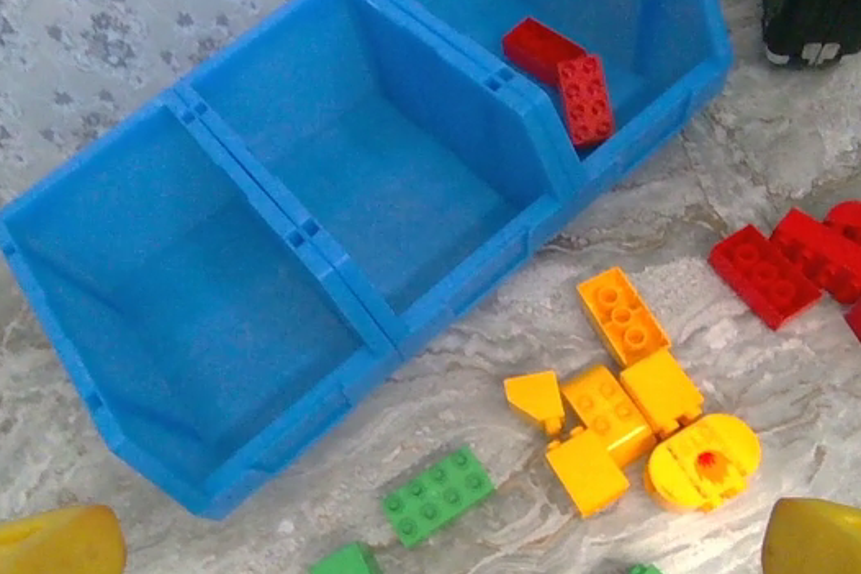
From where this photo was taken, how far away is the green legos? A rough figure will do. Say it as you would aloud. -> Thirty-nine centimetres
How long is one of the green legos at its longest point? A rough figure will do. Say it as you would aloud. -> Seven centimetres
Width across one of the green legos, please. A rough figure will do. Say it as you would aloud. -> Three centimetres
